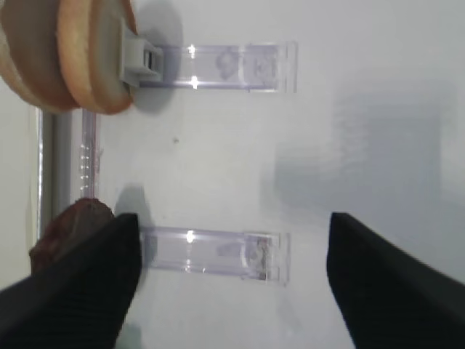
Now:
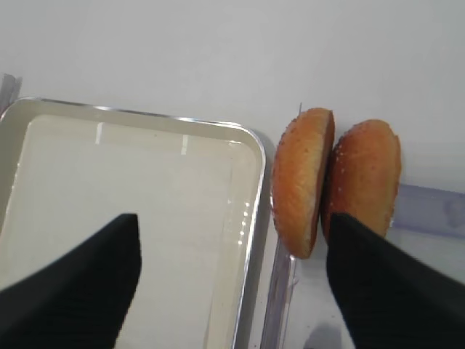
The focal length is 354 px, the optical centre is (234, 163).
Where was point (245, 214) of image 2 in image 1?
hidden
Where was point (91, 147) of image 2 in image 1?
out of view
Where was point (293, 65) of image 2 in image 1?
out of view
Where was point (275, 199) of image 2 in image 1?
out of view
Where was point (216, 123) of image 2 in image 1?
hidden
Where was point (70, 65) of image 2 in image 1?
out of view
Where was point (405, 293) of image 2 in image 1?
on the gripper
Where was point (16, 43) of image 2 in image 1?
out of view
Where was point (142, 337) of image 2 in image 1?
out of view
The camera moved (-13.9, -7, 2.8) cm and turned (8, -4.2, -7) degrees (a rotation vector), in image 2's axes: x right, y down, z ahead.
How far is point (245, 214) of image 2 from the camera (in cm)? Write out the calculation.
Same point in image 1: hidden, so can't triangulate
Depth ≈ 29.7 cm
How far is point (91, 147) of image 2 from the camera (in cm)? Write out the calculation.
Same point in image 1: out of view, so can't triangulate
Depth ≈ 33.7 cm
